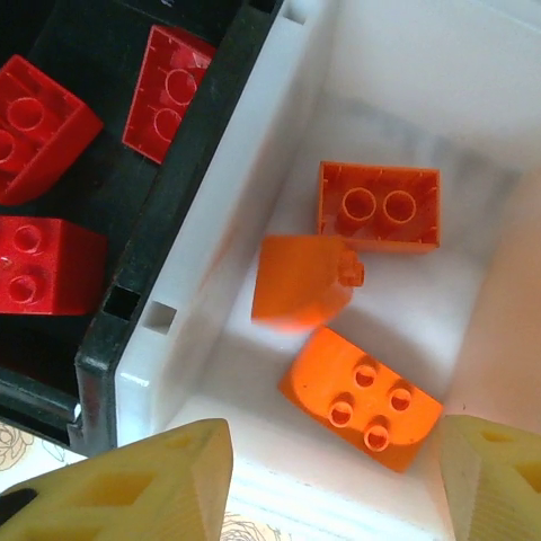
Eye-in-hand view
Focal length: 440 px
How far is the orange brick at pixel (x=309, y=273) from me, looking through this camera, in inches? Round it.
6 inches
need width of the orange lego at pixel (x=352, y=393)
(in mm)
31 millimeters
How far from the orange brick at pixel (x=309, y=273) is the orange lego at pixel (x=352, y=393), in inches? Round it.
2 inches
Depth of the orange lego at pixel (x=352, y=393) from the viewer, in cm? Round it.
17 centimeters
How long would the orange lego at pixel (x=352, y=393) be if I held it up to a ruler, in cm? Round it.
6 centimeters
